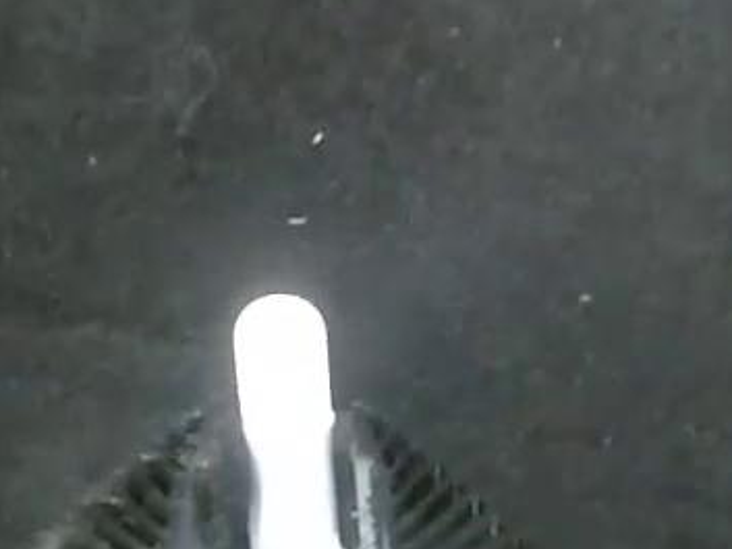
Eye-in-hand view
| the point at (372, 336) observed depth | 13 cm |
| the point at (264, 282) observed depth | 13 cm |
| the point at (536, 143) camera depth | 13 cm |
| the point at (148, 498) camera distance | 11 cm |
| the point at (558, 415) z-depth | 13 cm |
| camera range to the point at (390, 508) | 12 cm |
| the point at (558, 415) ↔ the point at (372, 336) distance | 3 cm |
